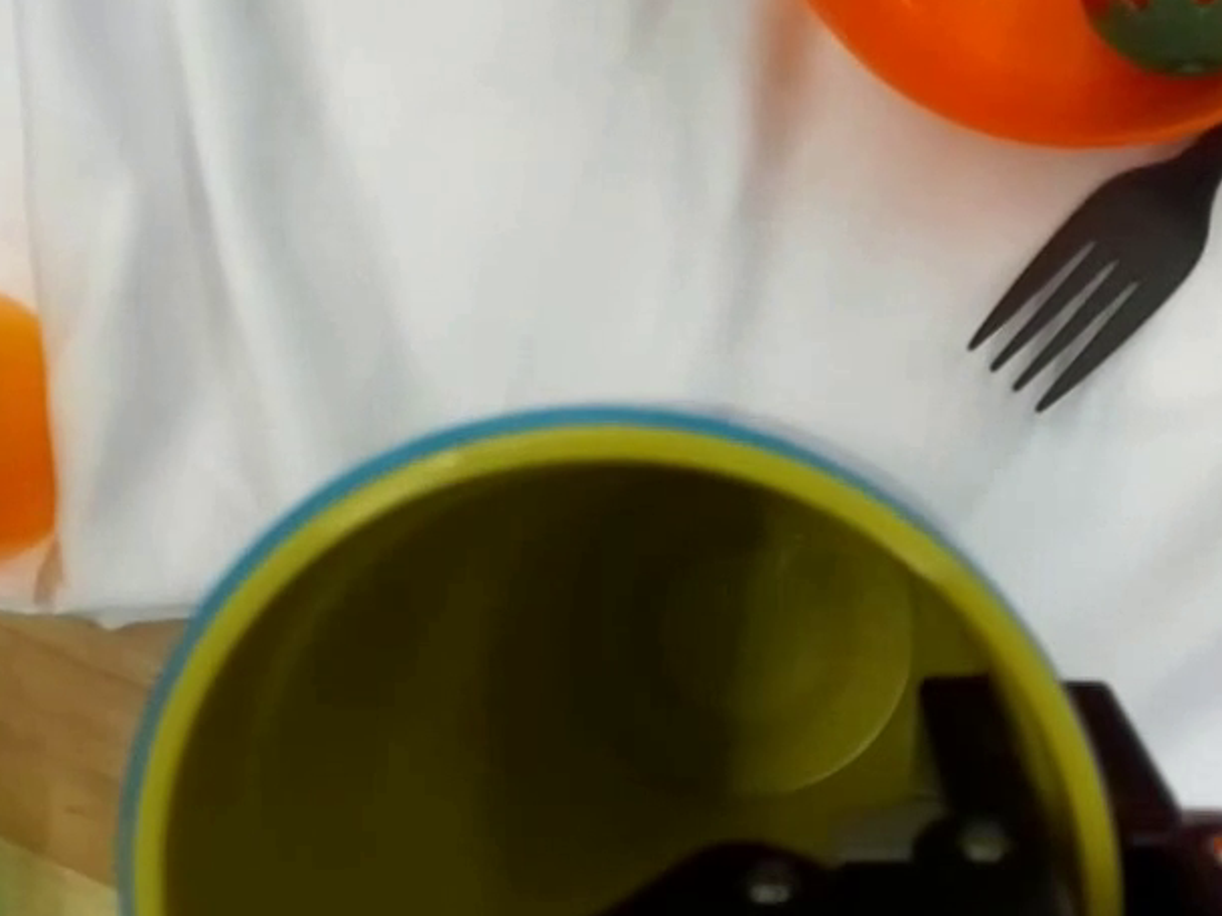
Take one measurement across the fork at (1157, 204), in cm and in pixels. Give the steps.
Physical size ~ 2.2 cm
Edge pixels: (1125, 172), (1203, 250)
Size in pixels = sqrt((1203 - 1125)**2 + (250 - 172)**2) = 110 px
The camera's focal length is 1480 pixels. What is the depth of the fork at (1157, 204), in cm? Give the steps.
Depth = focal length * physical size / size in pixels = 1480 * 2.2 / 110 = 29.6 cm
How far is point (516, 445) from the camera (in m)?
0.132
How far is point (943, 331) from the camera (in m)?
0.305
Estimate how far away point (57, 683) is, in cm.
35.3
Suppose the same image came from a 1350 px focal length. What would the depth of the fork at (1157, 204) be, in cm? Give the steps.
Depth = focal length * physical size / size in pixels = 1350 * 2.2 / 110 = 27.0 cm
